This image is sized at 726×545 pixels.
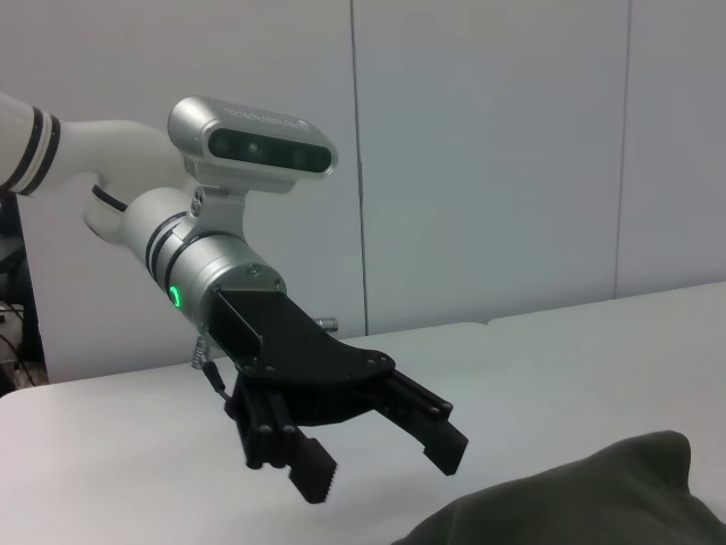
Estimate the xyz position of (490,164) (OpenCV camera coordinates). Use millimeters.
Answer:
(159, -144, 903)

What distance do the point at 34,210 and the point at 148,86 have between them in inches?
7.30

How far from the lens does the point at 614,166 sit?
3.146 ft

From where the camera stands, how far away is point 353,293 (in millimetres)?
891

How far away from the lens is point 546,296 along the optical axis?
0.982 m

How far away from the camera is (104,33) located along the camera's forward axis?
2.406 feet

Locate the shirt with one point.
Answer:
(590, 500)

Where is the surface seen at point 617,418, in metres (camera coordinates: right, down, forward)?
(0.227, 0.132, 0.633)

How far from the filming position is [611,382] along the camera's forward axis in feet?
2.341

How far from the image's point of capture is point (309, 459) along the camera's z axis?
1.055 feet

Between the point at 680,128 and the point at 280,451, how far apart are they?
0.852 m

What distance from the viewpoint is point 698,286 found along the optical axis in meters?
1.041

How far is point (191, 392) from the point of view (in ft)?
2.424

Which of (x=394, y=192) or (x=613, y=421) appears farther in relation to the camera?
(x=394, y=192)

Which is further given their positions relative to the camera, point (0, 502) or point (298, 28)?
point (298, 28)

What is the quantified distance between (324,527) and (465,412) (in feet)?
0.705

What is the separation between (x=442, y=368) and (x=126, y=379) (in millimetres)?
358
